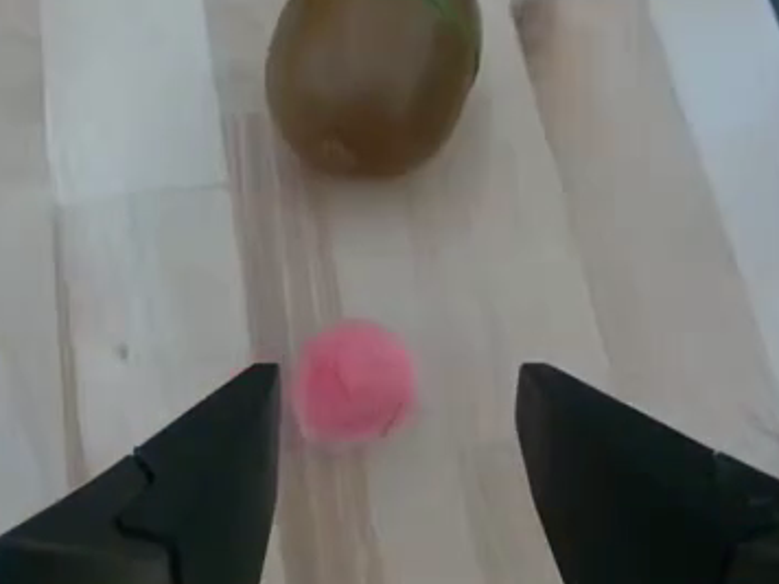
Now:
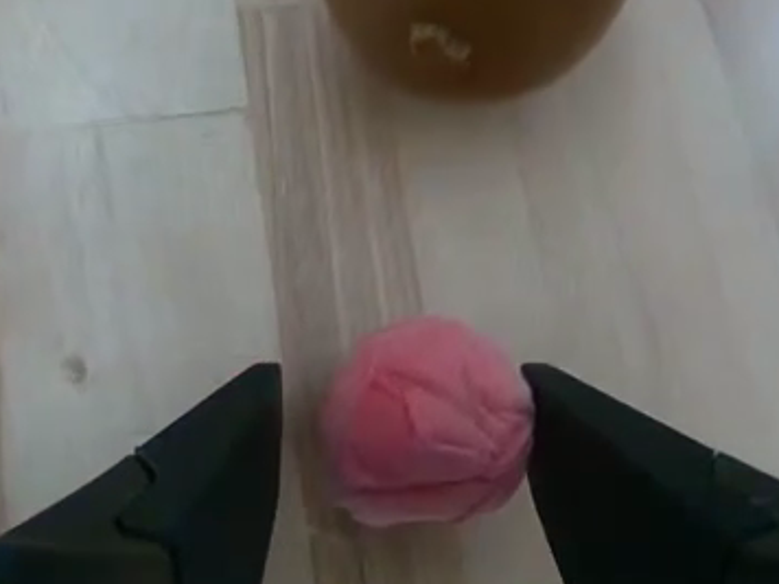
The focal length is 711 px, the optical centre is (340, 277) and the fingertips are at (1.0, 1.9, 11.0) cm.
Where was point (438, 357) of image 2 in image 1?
[364, 349]
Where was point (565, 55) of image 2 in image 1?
[419, 155]
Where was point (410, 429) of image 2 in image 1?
[346, 395]
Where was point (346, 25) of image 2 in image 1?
[285, 137]
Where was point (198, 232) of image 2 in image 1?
[197, 265]
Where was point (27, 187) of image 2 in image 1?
[88, 237]
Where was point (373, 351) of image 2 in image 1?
[319, 343]
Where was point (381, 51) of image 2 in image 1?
[307, 153]
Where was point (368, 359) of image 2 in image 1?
[315, 349]
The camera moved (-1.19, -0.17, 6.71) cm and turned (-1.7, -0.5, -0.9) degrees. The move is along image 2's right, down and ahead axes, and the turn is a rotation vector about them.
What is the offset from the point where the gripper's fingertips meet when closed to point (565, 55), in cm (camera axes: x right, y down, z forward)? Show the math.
Same point in image 1: (419, 155)
Lens distortion: small
With the camera's turn undone = (419, 155) rotated by (1.7, 0.5, 0.9) degrees = (428, 134)
Shift in x = 428 - 565 = -137 px
Pixels from centre = 428 - 340 = 88 px
Depth = (focal length · move right - pixels from centre · move ahead) / shift = (711 · (-1.19) - 88 · 6.71) / (-137) = (-846.09 - 590.48) / (-137) = -1436.57 / (-137) = 10.5 cm
Right of the camera = (x - centre x) · depth / focal length = (565 - 340) · 10.5 / 711 = 3.3 cm
Down from the camera = (y - centre y) · depth / focal length = (55 - 277) · 10.5 / 711 = -3.3 cm
From the fingertips = (right, down, depth) - fingertips = (3.3, -3.3, 10.5) - (1.0, 1.9, 11.0) = (2.3, -5.2, -0.5) cm
If I closed now, would that point be between the fingertips? no
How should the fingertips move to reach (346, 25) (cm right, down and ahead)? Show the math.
Same point in image 1: (285, 137)
Lens distortion: small
With the camera's turn undone = (285, 137) rotated by (1.7, 0.5, 0.9) degrees = (293, 114)
Shift in y = 114 - 25 = 89 px
Pixels from centre = 114 - 277 = -163 px
Depth = (focal length · move down - pixels from centre · move ahead) / shift = (711 · (-0.17) - (-163) · 6.71) / 89 = (-120.87 - (-1093.73)) / 89 = 972.86 / 89 = 10.9 cm
Right of the camera = (x - centre x) · depth / focal length = (346 - 340) · 10.9 / 711 = 0.1 cm
Down from the camera = (y - centre y) · depth / focal length = (25 - 277) · 10.9 / 711 = -3.9 cm
From the fingertips = (right, down, depth) - fingertips = (0.1, -3.9, 10.9) - (1.0, 1.9, 11.0) = (-0.9, -5.8, -0.1) cm
If I closed now, would that point be between the fingertips? no
